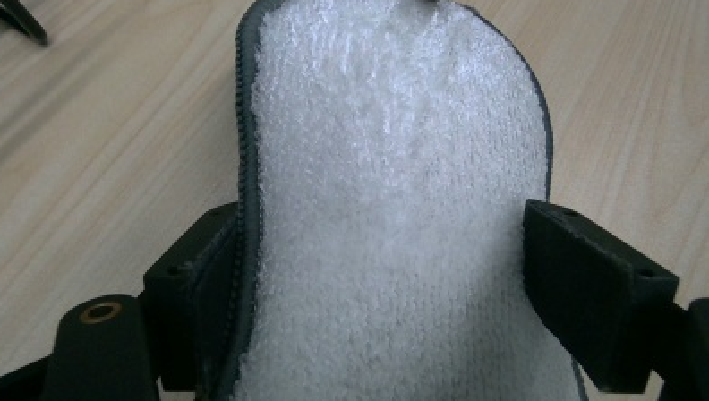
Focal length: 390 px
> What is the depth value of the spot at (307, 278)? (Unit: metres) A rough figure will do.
0.08
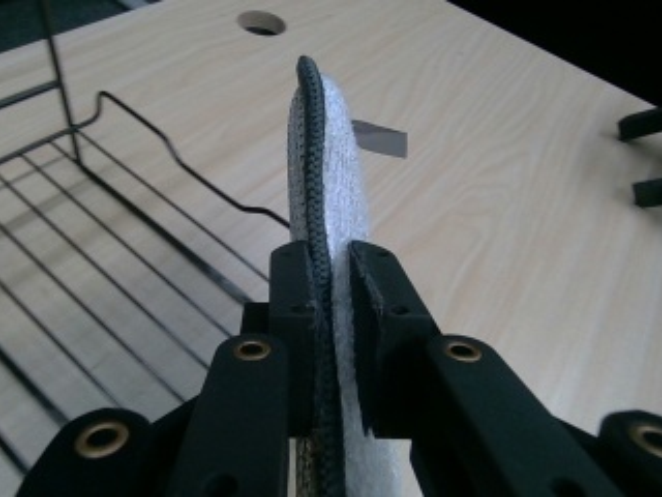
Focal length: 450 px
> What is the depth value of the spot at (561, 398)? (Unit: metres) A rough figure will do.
0.27
